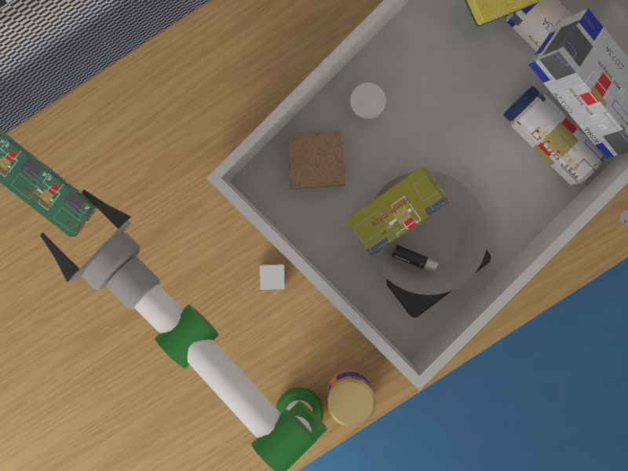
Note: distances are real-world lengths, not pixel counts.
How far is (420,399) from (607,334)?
40.2 centimetres

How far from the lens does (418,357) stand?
1.915 meters

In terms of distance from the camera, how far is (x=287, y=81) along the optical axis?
1941mm

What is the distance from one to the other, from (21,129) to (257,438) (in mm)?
641

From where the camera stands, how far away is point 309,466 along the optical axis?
106.87 inches

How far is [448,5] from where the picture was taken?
193.7 centimetres

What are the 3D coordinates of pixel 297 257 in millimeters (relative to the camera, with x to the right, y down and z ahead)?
(-22, 30, 1775)

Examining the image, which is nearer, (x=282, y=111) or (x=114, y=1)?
(x=282, y=111)

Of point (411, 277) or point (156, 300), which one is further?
point (411, 277)

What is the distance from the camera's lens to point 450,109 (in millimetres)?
1939

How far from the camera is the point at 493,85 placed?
1938mm

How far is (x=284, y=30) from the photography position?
1940 mm

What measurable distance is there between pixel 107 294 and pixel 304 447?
498 millimetres

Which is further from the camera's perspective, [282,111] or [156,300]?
[282,111]

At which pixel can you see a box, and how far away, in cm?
(315,160), 190.6 cm

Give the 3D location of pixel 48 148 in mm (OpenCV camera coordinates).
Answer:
(-387, -126, 1943)

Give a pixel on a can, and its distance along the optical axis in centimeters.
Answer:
[351, 398], 182.5 centimeters

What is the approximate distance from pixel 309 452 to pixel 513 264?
40.4cm

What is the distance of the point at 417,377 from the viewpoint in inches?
69.95
